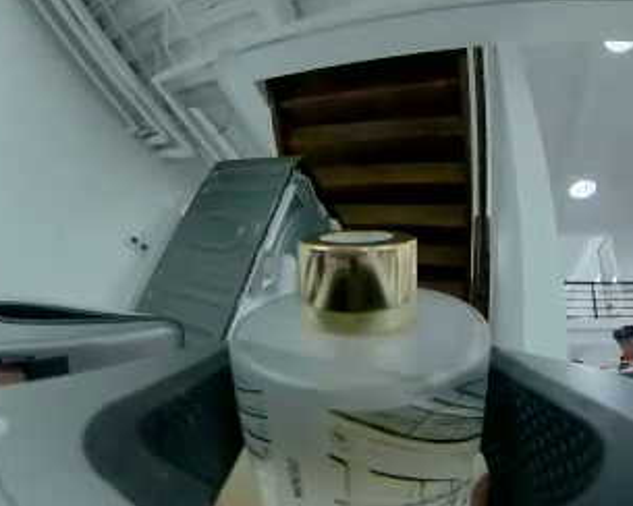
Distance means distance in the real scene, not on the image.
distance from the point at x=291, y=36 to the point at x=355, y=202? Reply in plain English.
1.10 m or so.
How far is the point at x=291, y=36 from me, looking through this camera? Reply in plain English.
1.35 m.
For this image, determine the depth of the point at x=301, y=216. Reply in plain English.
Roughly 1.26 m.
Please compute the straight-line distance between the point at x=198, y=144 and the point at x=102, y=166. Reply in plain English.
Close to 0.79 m.
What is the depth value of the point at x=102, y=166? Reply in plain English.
About 2.24 m from the camera.
